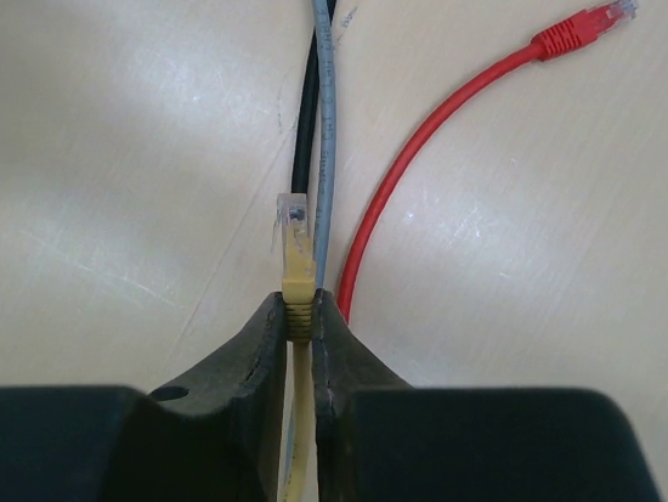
Roughly how much farther back than the yellow plug seen at (x=292, y=244) is the point at (x=83, y=272)?
a) 7.1 in
b) 1.4 in
c) 4.2 in
d) 2.4 in
d) 2.4 in

Need depth of the point at (x=497, y=94) from the camera.
a) 4.2 in
b) 7.9 in
b) 7.9 in

i need the depth for the point at (x=570, y=315)
a) 8.4 in
b) 12.0 in
a) 8.4 in

